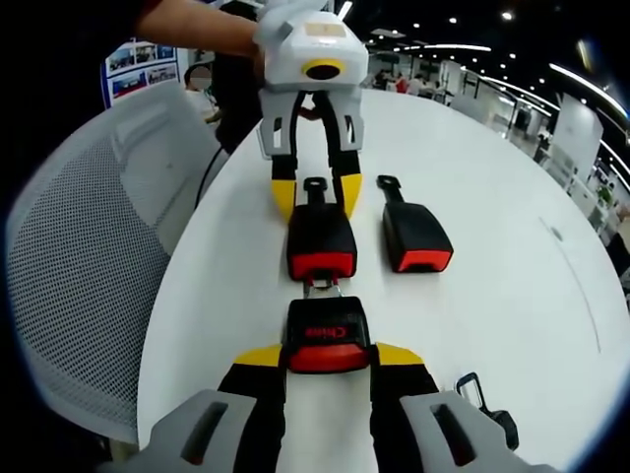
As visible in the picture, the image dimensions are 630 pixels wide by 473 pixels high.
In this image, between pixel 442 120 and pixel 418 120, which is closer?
pixel 418 120

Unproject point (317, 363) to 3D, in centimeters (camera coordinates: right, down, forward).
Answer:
(-0.3, 6.4, 10.0)

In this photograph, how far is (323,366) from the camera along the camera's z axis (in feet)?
0.329

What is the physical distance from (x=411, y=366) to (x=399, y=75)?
584.7 centimetres

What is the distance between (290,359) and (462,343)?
0.128m

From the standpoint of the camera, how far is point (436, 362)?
0.116 m

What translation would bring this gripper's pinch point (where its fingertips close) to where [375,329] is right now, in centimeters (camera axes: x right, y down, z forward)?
(3.4, -0.1, 1.1)

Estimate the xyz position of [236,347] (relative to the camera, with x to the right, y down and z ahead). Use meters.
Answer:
(-0.061, 0.073, 0.126)

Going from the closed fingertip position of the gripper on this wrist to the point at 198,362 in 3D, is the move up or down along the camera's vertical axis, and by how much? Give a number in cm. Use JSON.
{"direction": "down", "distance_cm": 2.4}

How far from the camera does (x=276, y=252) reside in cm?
18.4

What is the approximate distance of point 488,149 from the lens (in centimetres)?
45.0

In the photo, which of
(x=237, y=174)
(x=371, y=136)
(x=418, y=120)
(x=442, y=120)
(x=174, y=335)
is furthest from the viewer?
(x=442, y=120)

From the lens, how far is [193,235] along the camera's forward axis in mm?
201

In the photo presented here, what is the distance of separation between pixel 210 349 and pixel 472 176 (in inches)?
17.53

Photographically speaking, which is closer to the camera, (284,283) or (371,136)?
(284,283)

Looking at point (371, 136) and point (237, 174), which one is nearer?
point (237, 174)

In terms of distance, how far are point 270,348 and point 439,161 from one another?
1.308 feet

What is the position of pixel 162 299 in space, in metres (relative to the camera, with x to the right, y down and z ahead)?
(-0.147, 0.051, 0.147)

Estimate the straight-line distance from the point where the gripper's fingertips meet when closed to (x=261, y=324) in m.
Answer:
0.050

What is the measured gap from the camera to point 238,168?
300 millimetres

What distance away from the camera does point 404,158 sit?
12.60 inches

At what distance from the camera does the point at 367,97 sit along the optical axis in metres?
0.814

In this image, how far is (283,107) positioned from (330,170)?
0.460 feet

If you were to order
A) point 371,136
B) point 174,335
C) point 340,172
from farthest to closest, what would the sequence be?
point 371,136, point 340,172, point 174,335

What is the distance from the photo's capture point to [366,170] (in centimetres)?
28.3

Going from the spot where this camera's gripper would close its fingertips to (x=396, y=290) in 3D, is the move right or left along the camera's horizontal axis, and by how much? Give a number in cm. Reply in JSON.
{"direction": "right", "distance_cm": 5.5}
